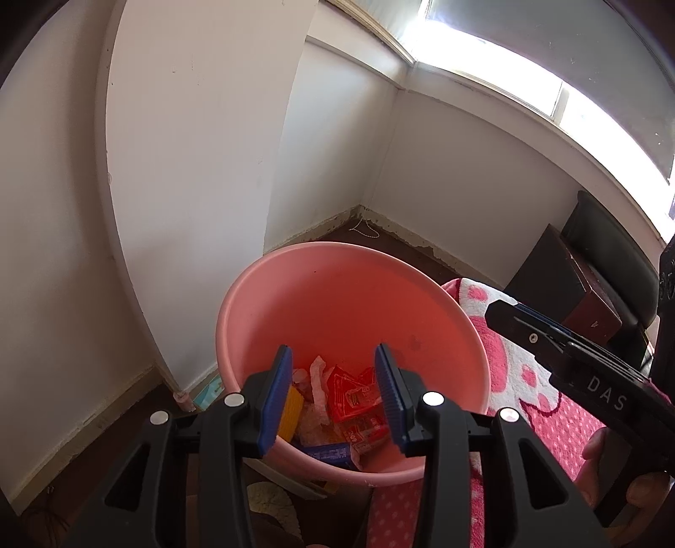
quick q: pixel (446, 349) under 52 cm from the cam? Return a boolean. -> True
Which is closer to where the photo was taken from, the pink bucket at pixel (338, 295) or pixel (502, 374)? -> Pixel (502, 374)
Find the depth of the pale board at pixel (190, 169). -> 26.2 cm
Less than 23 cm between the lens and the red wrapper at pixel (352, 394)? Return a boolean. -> False
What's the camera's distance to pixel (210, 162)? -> 28.2 cm
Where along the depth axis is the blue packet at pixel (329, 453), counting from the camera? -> 22.4 cm
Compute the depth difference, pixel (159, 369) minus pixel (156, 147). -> 30.6 cm
